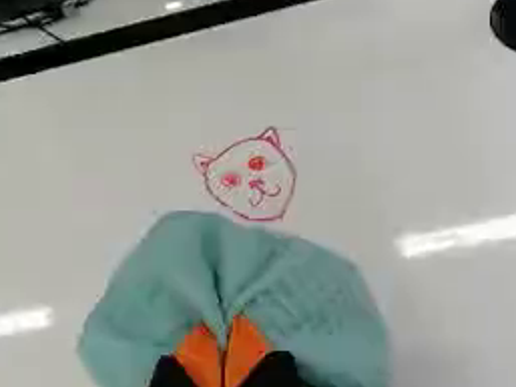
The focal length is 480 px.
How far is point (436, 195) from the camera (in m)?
0.37
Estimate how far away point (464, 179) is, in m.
0.37
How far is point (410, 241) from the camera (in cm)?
35.5
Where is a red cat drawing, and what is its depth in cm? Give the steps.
Position in the image: (247, 177)
Edges: (212, 196), (293, 166)
Span in the image = √((293 - 212)² + (196 - 166)²) = 86 px
Real span ≈ 7.2 cm
Depth = focal length · real span / span in the image = 480 · 7.2 / 86 = 40.2 cm
